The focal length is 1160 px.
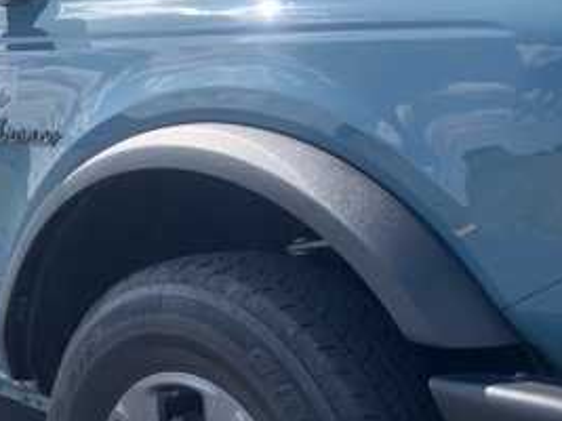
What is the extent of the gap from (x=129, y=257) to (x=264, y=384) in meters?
0.79

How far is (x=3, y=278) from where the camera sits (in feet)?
8.52

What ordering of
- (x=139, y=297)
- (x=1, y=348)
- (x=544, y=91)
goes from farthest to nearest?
(x=1, y=348) > (x=139, y=297) > (x=544, y=91)

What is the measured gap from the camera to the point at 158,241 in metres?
2.62

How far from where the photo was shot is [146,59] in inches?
90.6

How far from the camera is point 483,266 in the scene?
1835mm

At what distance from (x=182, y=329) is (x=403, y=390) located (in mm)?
436

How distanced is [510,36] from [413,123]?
203 mm

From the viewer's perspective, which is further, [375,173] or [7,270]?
[7,270]

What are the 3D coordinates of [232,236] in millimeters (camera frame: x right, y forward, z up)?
(-106, 2525, -58)

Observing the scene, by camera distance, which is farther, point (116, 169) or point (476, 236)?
point (116, 169)

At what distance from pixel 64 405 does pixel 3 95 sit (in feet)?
2.42

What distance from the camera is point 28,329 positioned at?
257 cm

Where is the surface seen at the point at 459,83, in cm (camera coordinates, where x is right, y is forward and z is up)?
(28, 184, 20)

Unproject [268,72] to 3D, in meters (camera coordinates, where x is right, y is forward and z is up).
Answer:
(-0.02, 2.07, 0.25)

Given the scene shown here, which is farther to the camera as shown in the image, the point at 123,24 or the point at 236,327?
the point at 123,24

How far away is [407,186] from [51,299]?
1.03 m

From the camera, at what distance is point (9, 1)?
105 inches

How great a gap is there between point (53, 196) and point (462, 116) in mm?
944

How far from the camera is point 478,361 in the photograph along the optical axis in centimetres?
191

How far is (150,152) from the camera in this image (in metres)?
2.18

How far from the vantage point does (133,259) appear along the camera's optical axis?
105 inches

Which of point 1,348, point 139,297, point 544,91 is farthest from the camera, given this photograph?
point 1,348
